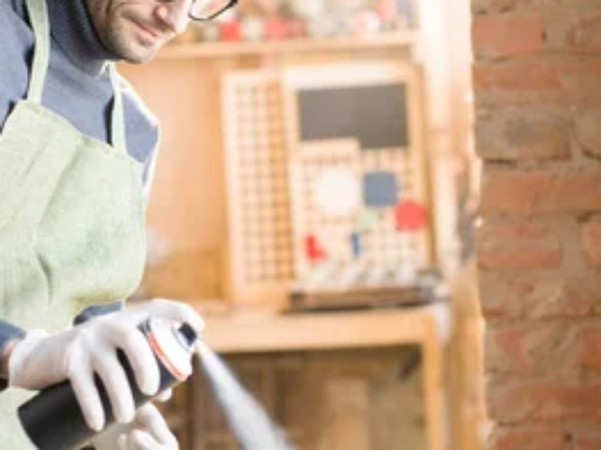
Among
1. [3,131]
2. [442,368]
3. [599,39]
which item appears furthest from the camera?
[442,368]

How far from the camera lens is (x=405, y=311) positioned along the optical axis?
458cm

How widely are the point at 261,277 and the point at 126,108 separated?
2778 millimetres

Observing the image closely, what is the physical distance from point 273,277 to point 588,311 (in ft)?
7.00

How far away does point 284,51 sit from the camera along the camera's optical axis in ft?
16.4

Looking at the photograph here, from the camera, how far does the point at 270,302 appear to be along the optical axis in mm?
4888

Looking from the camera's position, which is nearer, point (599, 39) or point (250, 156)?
point (599, 39)

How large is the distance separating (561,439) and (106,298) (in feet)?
3.70

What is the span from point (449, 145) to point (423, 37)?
0.34 meters

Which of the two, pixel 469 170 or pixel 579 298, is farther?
pixel 469 170

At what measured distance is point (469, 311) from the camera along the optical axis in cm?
488

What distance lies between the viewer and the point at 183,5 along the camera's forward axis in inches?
75.9

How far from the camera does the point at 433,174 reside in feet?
16.0

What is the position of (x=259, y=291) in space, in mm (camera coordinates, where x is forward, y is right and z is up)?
(4890, -130, -209)

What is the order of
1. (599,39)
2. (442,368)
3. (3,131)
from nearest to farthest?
(3,131) → (599,39) → (442,368)

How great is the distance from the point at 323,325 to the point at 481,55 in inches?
70.2

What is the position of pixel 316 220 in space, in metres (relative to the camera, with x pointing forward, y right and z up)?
(4.83, 0.05, 0.01)

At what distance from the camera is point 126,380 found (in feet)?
4.85

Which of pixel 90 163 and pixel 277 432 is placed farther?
pixel 277 432

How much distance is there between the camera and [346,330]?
4.52m

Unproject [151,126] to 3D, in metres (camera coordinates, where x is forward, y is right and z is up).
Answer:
(2.18, -0.21, 0.14)

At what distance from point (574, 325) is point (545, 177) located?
28 centimetres

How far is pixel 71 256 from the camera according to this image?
195 cm
